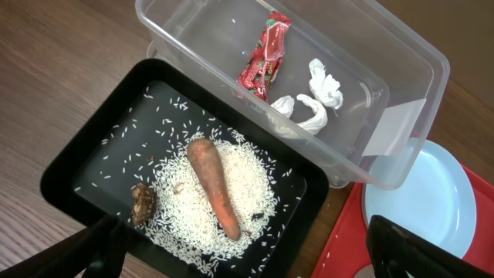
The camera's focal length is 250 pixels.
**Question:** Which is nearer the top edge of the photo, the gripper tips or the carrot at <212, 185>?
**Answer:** the carrot at <212, 185>

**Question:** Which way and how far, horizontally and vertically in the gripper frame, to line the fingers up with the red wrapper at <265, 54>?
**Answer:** right 0.024 m, then up 0.027 m

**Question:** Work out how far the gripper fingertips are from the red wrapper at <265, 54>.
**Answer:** 0.285 m

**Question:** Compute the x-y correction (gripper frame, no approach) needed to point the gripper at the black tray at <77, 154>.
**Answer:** left 0.187 m, then down 0.063 m

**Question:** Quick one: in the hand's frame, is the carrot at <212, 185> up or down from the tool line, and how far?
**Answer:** down 0.101 m

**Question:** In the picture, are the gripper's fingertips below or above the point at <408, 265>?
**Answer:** above

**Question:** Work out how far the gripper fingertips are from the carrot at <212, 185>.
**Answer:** 0.197 m

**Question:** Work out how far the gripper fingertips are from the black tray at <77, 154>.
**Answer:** 0.259 m

